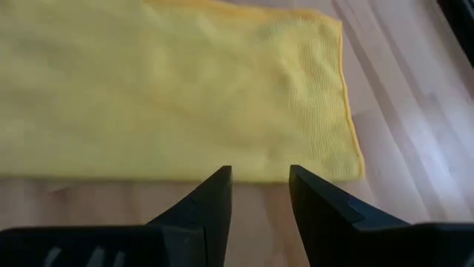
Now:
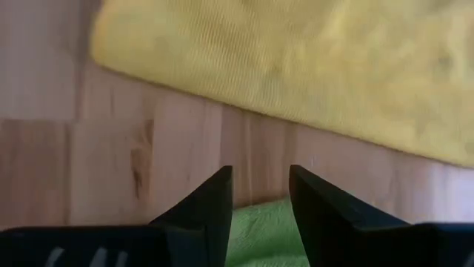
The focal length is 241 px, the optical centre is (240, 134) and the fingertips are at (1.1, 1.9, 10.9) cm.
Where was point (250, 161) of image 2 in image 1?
out of view
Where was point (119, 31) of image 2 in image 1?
out of view
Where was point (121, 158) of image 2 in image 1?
out of view
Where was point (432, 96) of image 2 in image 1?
[278, 118]
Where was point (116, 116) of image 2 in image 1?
out of view
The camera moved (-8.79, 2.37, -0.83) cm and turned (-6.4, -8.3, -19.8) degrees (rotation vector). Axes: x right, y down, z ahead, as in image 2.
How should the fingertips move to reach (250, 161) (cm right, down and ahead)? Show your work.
Same point in image 1: out of view, so can't triangulate
Depth by eye ≈ 16.6 cm
Right of the camera = (x − centre x) × depth ÷ focal length = (250 − 240) × 16.6 ÷ 241 = 0.7 cm
Down from the camera = (y − centre y) × depth ÷ focal length = (161 − 134) × 16.6 ÷ 241 = 1.9 cm
Offset = (right, down, depth) − fingertips = (0.7, 1.9, 16.6) − (1.1, 1.9, 10.9) = (-0.4, 0.0, 5.7) cm
Between the fingers? no
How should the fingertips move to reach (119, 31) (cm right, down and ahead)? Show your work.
Same point in image 1: out of view, so can't triangulate
Depth by eye ≈ 15.7 cm
Right of the camera = (x − centre x) × depth ÷ focal length = (119 − 240) × 15.7 ÷ 241 = -7.9 cm
Down from the camera = (y − centre y) × depth ÷ focal length = (31 − 134) × 15.7 ÷ 241 = -6.7 cm
Offset = (right, down, depth) − fingertips = (-7.9, -6.7, 15.7) − (1.1, 1.9, 10.9) = (-9.0, -8.6, 4.8) cm
Between the fingers? no
